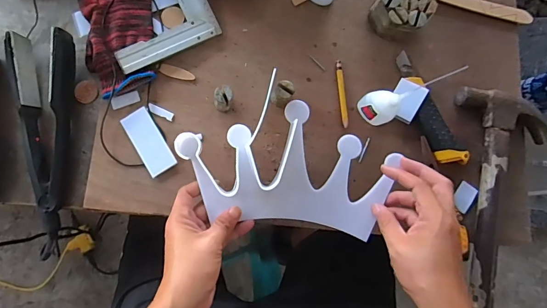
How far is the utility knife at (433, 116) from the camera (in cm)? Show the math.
Edges: (402, 50), (461, 164)
Physical size across the view ≈ 17.7 cm
Apparent size = √((461 − 402)² + (164 − 50)²) = 128 px
Focal length ≈ 370 px
Depth = focal length × physical size ÷ apparent size = 370 × 17.7 ÷ 128 = 51.2 cm
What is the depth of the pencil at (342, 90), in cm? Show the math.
Edges: (337, 60), (345, 128)
Physical size across the view ≈ 9.7 cm
Apparent size = √((345 − 337)² + (128 − 60)²) = 68 px
Depth = focal length × physical size ÷ apparent size = 370 × 9.7 ÷ 68 = 52.8 cm
